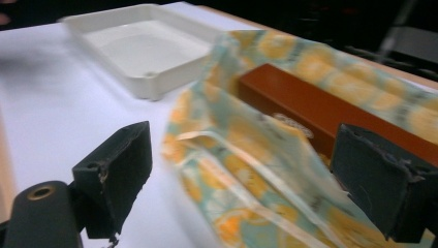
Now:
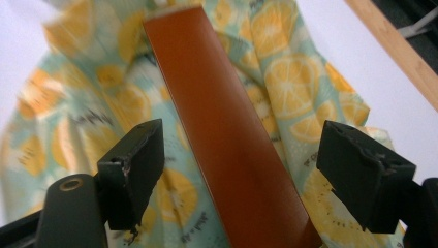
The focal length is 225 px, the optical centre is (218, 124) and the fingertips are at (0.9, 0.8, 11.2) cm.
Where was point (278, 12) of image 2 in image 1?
[314, 55]
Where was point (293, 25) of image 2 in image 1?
[331, 55]
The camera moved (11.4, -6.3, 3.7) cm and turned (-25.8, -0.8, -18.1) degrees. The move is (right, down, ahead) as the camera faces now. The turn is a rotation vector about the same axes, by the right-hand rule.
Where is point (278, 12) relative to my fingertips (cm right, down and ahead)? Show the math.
Same point in image 1: (314, 55)
Lens distortion: small
With the camera's turn undone = (314, 55) rotated by (25.8, 0.8, 18.1) degrees = (382, -34)
Disparity in x = 382 - 278 = 104 px
Pixels from centre = 382 - 218 = 164 px
Depth = (focal length * move right - pixels from centre * move ahead) / disparity = (225 * 11.4 - 164 * 3.7) / 104 = (2565 - 606.8) / 104 = 1958.2 / 104 = 18.8 cm
Right of the camera = (x - centre x) * depth / focal length = (278 - 218) * 18.8 / 225 = 5.0 cm
Down from the camera = (y - centre y) * depth / focal length = (12 - 124) * 18.8 / 225 = -9.4 cm
Offset = (right, down, depth) - fingertips = (5.0, -9.4, 18.8) - (0.9, 0.8, 11.2) = (4.1, -10.2, 7.6) cm
Between the fingers? no
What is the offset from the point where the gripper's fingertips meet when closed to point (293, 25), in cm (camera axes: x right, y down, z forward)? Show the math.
Same point in image 1: (331, 55)
Lens distortion: small
With the camera's turn undone = (331, 55) rotated by (25.8, 0.8, 18.1) degrees = (402, -27)
Disparity in x = 402 - 293 = 109 px
Pixels from centre = 402 - 218 = 184 px
Depth = (focal length * move right - pixels from centre * move ahead) / disparity = (225 * 11.4 - 184 * 3.7) / 109 = (2565 - 680.8) / 109 = 1884.2 / 109 = 17.3 cm
Right of the camera = (x - centre x) * depth / focal length = (293 - 218) * 17.3 / 225 = 5.8 cm
Down from the camera = (y - centre y) * depth / focal length = (25 - 124) * 17.3 / 225 = -7.6 cm
Offset = (right, down, depth) - fingertips = (5.8, -7.6, 17.3) - (0.9, 0.8, 11.2) = (4.9, -8.4, 6.1) cm
Between the fingers? no
